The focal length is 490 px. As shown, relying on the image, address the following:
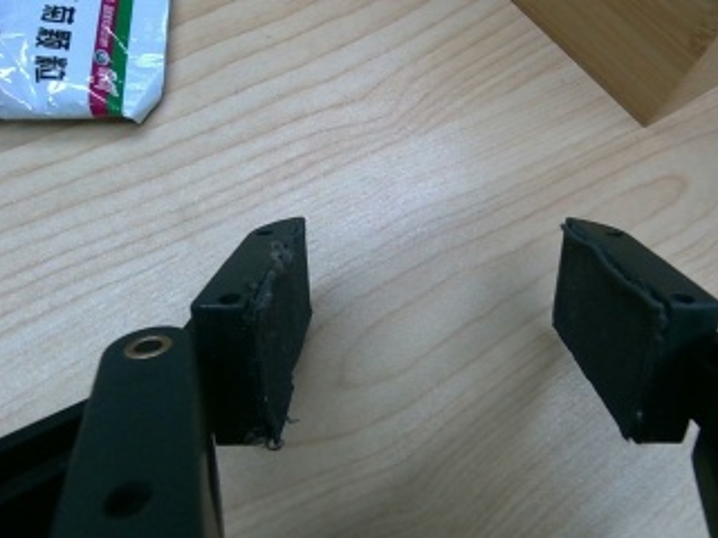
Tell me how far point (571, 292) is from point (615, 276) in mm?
16

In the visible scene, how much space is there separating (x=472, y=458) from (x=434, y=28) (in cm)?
12.2

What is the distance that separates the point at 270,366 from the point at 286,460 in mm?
32

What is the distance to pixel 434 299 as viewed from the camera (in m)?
0.108

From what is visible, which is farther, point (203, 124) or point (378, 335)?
point (203, 124)

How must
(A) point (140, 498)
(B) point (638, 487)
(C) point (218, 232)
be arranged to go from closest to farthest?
(A) point (140, 498)
(B) point (638, 487)
(C) point (218, 232)

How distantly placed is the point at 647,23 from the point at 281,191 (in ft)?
0.329

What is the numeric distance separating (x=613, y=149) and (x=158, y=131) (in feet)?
0.394

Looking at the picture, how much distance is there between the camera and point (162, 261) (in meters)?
0.112

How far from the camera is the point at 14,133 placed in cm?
12.6

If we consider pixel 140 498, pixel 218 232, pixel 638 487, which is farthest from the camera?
pixel 218 232

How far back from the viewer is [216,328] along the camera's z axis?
6.6 centimetres

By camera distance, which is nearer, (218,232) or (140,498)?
(140,498)

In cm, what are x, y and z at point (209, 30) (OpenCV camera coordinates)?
(-4.3, -6.9, 14.3)

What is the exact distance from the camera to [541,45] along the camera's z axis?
0.143 metres

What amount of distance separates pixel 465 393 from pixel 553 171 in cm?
6.4

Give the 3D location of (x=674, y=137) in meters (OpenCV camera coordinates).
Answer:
(0.088, -0.037, 0.128)

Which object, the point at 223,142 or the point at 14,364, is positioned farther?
the point at 223,142

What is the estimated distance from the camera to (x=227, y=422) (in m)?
0.070

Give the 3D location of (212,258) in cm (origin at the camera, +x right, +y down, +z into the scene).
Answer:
(-3.3, -0.2, 11.3)

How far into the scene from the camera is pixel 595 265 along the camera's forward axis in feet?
0.243

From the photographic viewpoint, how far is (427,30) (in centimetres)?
14.5

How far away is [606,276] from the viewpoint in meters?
0.071
